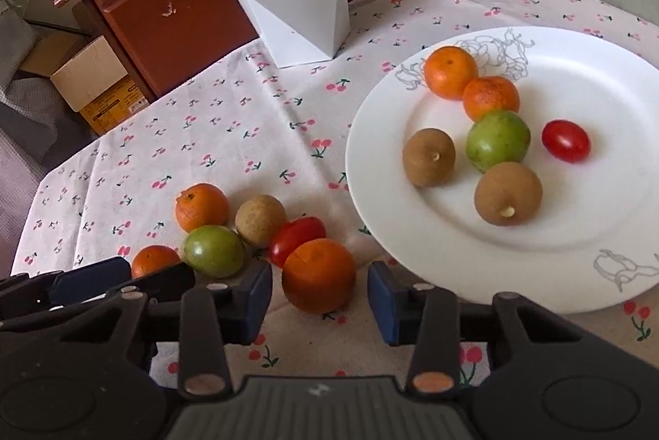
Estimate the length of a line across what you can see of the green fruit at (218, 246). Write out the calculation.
True size ≈ 2.8 cm
Edge pixels: (200, 274), (230, 229)
Size in pixels = √((230 − 200)² + (274 − 229)²) = 54 px
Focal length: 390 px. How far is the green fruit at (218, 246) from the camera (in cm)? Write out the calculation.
Depth = focal length × true size / size in pixels = 390 × 2.8 / 54 = 20.2 cm
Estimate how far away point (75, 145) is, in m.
0.517
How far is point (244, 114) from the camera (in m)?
0.308
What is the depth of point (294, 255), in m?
0.163
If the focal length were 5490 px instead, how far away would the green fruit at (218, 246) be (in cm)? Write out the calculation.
Depth = focal length × true size / size in pixels = 5490 × 2.8 / 54 = 284.7 cm
